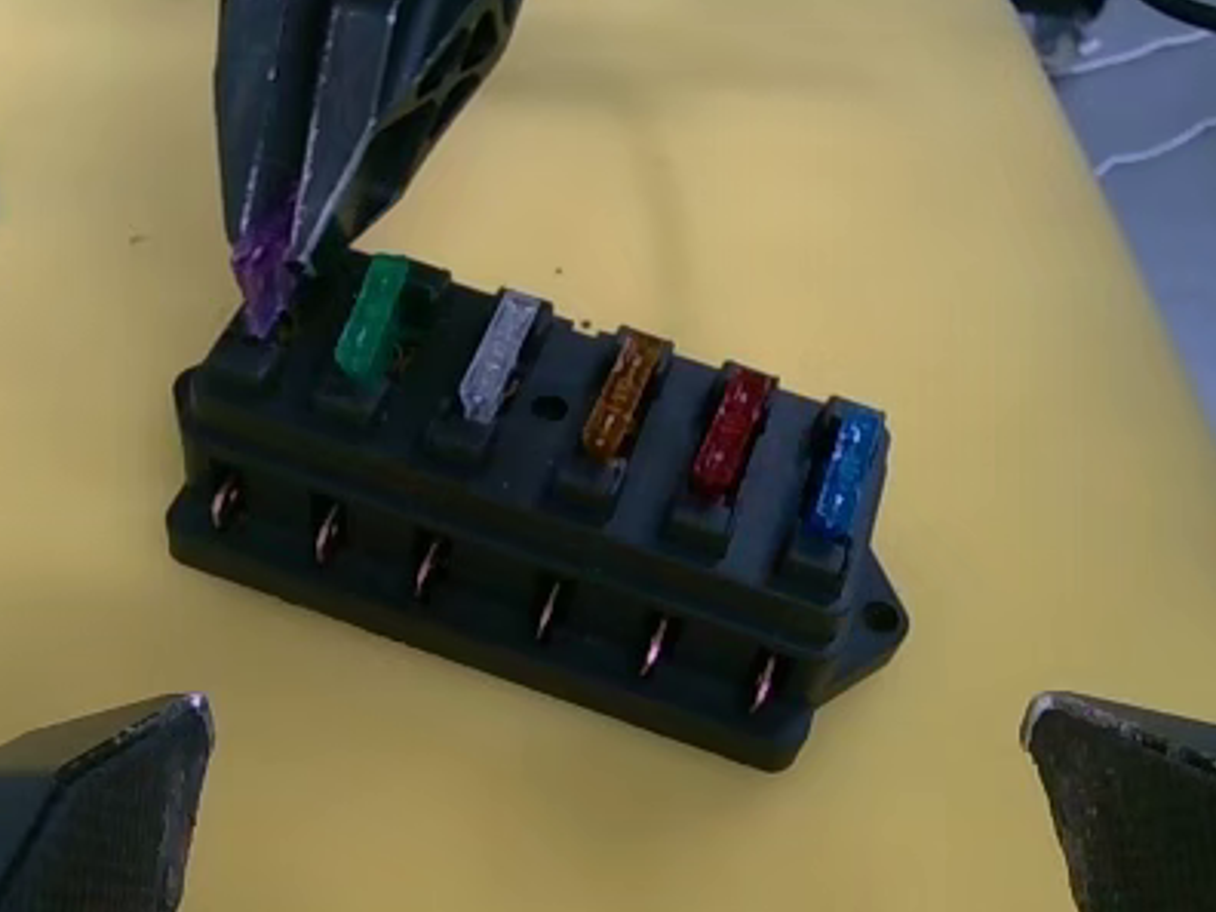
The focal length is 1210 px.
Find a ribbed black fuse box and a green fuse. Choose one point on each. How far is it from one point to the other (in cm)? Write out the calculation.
Ribbed black fuse box: pixel (621, 526), depth ≈ 15.8 cm
Green fuse: pixel (370, 333), depth ≈ 16.0 cm
Gap in the image plane ≈ 4.2 cm
Depth gap = 16.0 − 15.8 = 0.2 cm
Distance = √(gap in the image plane² + depth gap²) = √(4.2² + 0.2²) = 4.2 cm
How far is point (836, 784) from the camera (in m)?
0.171
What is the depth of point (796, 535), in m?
0.155
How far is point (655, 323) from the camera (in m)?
0.212
